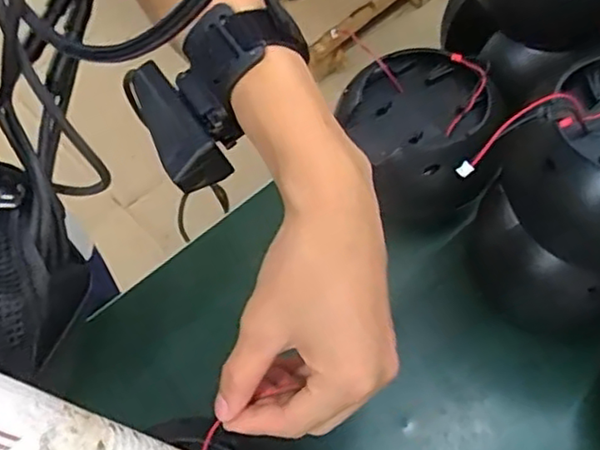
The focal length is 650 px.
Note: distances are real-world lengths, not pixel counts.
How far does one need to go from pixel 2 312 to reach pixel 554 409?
0.343 m

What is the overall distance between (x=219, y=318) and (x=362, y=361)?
0.800 feet

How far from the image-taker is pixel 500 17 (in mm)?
506

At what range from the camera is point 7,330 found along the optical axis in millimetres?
306

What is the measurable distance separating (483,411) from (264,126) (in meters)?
0.262

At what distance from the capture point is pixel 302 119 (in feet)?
0.990

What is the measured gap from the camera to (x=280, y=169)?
12.00 inches

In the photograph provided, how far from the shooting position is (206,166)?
34.0cm

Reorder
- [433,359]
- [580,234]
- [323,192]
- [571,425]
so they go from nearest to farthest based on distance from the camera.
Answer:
[323,192] < [580,234] < [571,425] < [433,359]

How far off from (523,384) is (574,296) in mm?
75

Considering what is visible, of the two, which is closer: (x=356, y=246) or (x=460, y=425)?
(x=356, y=246)

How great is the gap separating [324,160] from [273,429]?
0.436 feet

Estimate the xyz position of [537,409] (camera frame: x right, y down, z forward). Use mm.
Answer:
(162, 126, 430)

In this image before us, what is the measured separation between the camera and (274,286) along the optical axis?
0.297 m

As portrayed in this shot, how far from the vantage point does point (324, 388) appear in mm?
289

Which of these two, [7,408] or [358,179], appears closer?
[7,408]

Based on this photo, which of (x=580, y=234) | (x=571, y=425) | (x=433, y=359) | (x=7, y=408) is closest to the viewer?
(x=7, y=408)

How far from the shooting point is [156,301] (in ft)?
1.721

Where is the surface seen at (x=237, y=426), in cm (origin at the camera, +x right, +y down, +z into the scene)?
(-3.1, 10.1, 32.4)

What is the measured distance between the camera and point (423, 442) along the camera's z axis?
0.433m

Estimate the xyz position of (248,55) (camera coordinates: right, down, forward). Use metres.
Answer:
(-0.024, -0.079, 0.305)

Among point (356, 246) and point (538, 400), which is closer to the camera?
point (356, 246)

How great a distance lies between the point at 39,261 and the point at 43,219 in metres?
0.023
